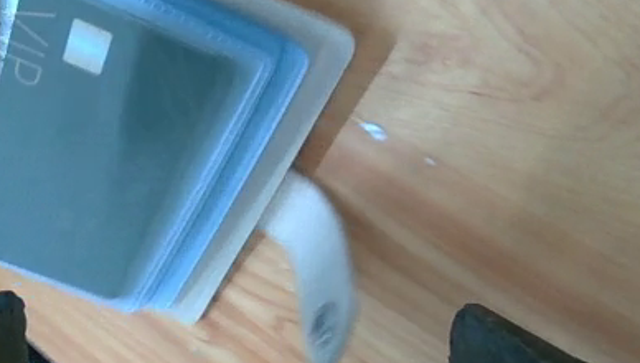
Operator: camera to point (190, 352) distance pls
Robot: 0.219 metres.
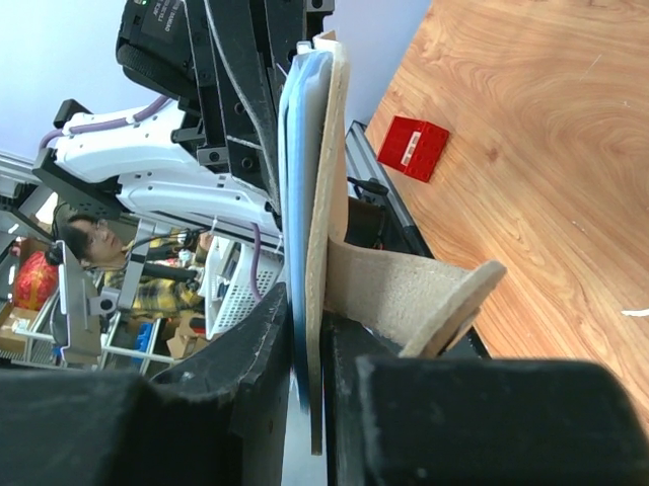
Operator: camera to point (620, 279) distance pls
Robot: 0.264 metres.
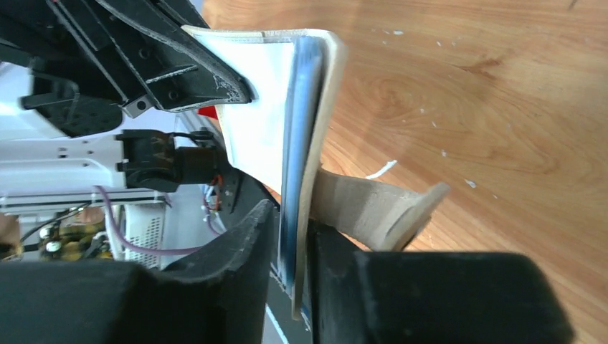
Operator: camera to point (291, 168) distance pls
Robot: 0.109 metres.
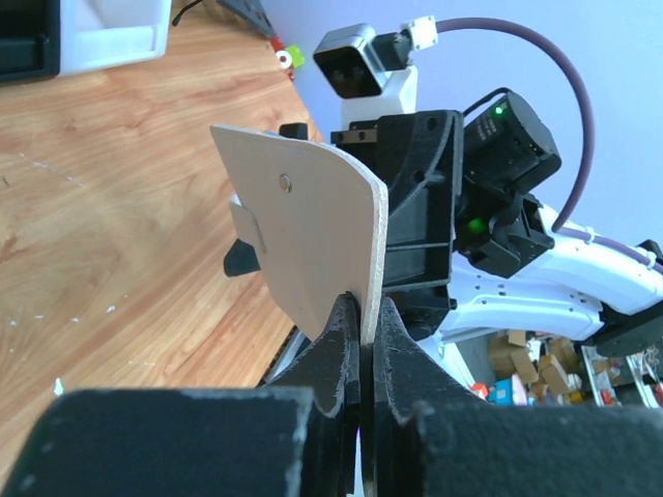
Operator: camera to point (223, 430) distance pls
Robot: 0.033 metres.
